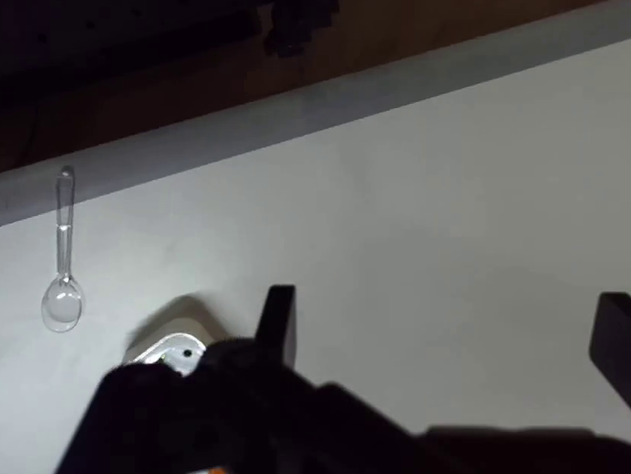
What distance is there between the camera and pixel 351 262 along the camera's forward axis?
0.46 meters

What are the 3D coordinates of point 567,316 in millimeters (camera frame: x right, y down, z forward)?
(238, 75, 512)

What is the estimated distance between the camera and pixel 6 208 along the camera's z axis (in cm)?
41.0

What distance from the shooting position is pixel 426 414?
50.8 cm

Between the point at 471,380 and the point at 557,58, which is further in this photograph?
the point at 471,380

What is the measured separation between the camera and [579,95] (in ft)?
1.53

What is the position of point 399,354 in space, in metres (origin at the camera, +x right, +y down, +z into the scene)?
(0.075, 0.105, 0.490)

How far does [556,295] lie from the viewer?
0.51m

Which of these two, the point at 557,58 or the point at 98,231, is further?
the point at 557,58

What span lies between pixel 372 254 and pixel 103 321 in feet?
0.72

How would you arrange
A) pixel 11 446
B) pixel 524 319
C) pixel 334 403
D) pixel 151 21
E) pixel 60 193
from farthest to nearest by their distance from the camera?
pixel 524 319, pixel 11 446, pixel 60 193, pixel 151 21, pixel 334 403

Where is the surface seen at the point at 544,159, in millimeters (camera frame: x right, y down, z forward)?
(199, -67, 474)

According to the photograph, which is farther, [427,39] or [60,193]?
[427,39]

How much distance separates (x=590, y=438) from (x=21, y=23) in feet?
1.27

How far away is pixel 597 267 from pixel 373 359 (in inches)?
8.96

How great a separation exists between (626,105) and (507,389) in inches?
10.99

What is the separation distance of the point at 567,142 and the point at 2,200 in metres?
0.45

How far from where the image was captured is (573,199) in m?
0.49

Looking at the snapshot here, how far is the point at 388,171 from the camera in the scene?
1.487 ft

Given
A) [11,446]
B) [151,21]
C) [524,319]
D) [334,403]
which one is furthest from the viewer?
[524,319]

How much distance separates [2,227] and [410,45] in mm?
340

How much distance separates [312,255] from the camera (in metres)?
0.46

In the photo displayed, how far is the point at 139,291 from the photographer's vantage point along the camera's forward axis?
1.438 ft
